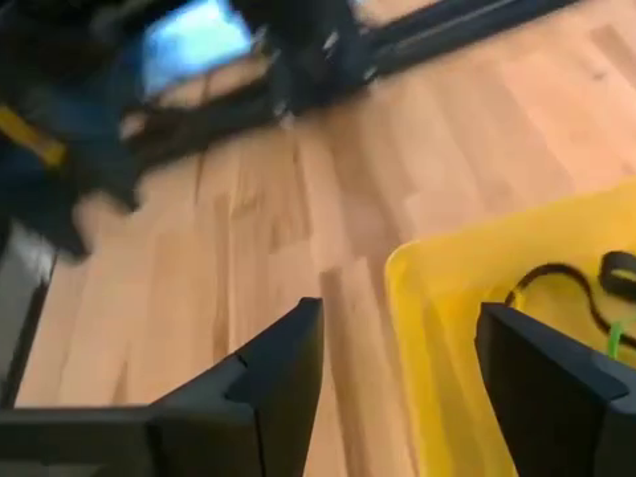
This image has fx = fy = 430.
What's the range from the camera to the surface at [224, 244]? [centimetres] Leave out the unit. 43.4
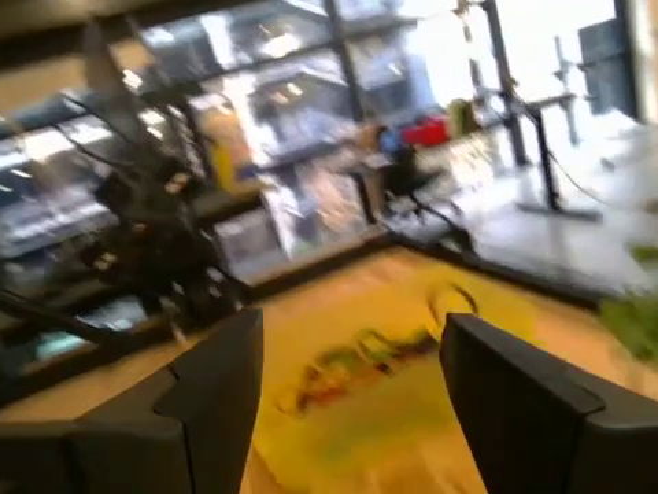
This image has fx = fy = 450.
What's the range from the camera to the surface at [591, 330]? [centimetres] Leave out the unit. 42.1
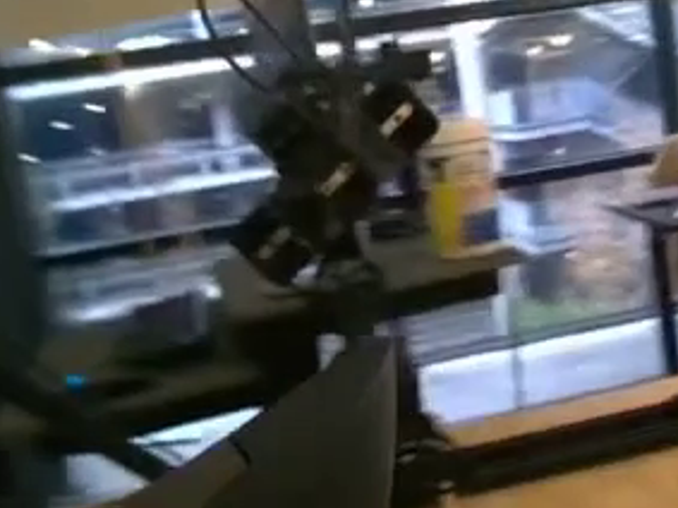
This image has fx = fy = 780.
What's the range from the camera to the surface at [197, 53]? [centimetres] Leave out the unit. 354.8
